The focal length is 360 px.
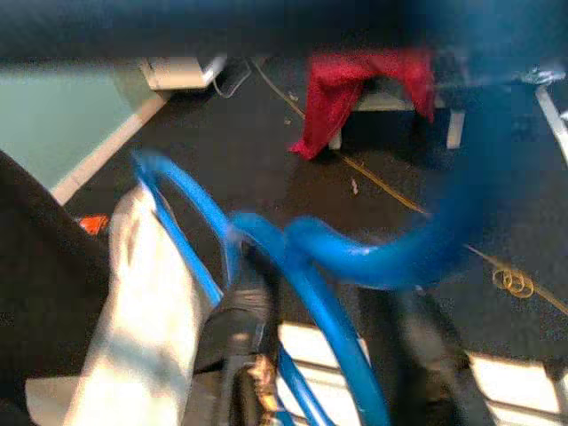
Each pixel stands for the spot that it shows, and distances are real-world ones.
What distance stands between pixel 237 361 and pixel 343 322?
2.2cm

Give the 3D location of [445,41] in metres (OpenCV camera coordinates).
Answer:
(0.024, -0.025, 0.053)

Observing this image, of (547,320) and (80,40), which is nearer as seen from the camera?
(80,40)

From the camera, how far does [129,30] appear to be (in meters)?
0.080

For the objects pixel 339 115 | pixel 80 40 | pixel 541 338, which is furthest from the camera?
pixel 339 115

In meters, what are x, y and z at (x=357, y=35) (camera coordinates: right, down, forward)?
(0.017, -0.040, 0.082)

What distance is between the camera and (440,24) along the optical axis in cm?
5.2

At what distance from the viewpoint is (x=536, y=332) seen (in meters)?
0.843

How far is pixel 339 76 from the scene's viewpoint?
106.8cm

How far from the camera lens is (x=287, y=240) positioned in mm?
71

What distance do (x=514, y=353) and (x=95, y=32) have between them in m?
1.010

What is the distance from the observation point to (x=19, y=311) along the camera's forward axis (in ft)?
1.490

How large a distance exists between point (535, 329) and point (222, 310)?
1021mm

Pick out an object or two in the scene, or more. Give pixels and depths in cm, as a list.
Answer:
- hook [391, 254]: 5.6 cm

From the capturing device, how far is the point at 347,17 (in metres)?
0.080

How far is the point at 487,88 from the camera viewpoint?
54 mm

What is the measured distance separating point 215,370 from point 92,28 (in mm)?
79

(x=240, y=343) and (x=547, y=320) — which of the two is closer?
(x=240, y=343)
